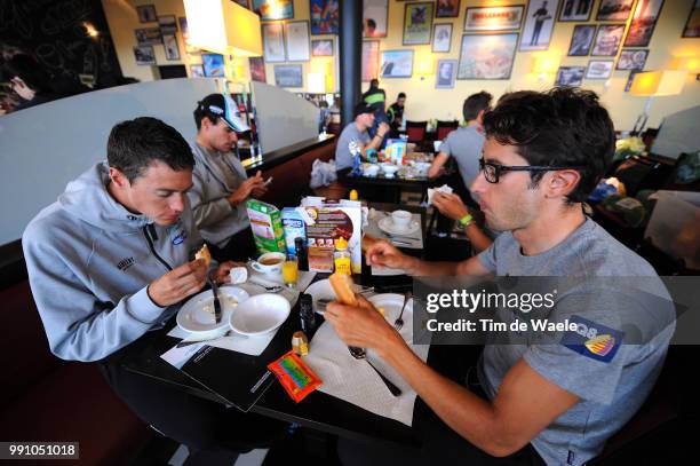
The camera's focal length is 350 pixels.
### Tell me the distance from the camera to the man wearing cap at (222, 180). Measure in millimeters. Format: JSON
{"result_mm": 1669}

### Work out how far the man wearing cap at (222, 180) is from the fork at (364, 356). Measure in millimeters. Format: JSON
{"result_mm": 1216}

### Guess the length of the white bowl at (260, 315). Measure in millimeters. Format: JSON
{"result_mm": 157}

